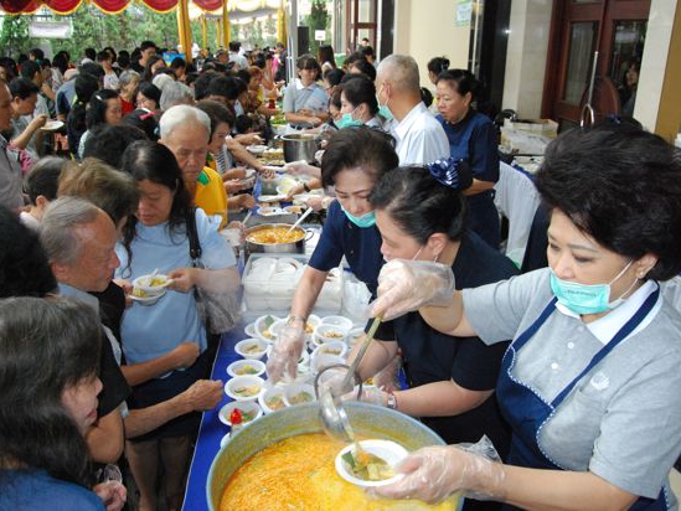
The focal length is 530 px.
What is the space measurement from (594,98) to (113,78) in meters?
6.97

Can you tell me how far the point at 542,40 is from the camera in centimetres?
571

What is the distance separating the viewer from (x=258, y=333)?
2.07 meters

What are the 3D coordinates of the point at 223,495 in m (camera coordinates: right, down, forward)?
(-0.27, 0.56, 1.23)

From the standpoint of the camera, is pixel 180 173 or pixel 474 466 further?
pixel 180 173

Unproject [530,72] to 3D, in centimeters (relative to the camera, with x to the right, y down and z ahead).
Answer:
(205, -198, 578)

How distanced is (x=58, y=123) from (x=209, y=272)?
12.8 feet

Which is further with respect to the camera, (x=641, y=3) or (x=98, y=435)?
(x=641, y=3)

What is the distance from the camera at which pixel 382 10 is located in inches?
450

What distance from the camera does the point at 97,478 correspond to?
1.37 metres

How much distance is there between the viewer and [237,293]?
226 cm

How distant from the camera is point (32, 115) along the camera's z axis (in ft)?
18.4

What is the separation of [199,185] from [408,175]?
1.56m

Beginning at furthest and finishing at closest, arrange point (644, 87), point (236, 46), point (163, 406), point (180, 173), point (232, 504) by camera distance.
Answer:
point (236, 46), point (644, 87), point (180, 173), point (163, 406), point (232, 504)

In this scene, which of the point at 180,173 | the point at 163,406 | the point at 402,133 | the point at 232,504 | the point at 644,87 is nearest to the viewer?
the point at 232,504

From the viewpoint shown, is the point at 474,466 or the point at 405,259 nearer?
the point at 474,466

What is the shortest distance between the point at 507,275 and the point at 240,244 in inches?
61.4

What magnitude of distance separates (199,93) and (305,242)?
3100 millimetres

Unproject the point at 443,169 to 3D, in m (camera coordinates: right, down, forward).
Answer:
(0.27, -0.23, 1.43)

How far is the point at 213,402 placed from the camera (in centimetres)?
168

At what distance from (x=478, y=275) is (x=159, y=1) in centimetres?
1388

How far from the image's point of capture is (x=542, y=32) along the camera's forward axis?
18.7ft

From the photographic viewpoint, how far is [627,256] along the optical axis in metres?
1.01
